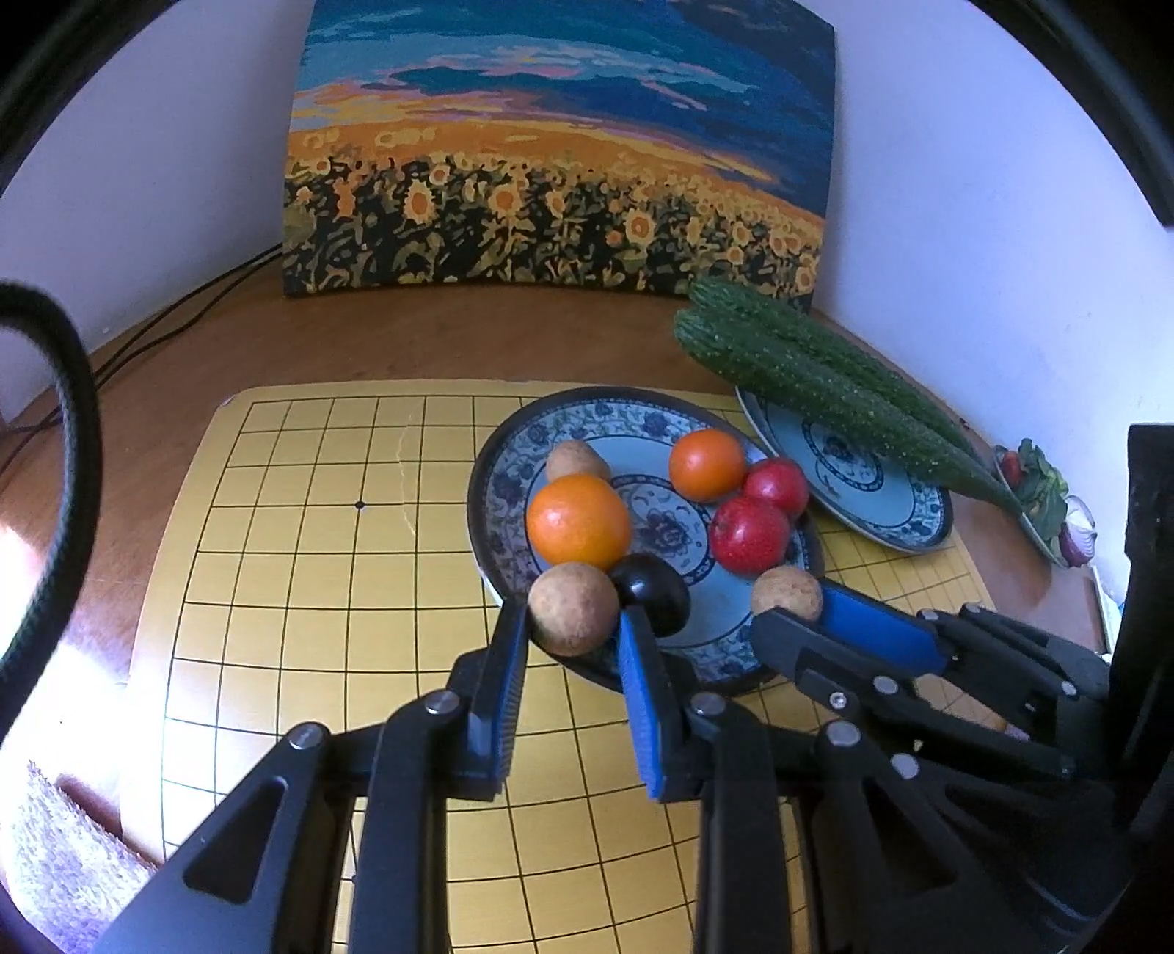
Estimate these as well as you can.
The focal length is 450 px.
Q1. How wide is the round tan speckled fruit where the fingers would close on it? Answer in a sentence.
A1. A gripper closing on the round tan speckled fruit needs an opening of about 2.4 cm.

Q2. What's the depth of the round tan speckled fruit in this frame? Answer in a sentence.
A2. The round tan speckled fruit sits 11.2 cm from the camera.

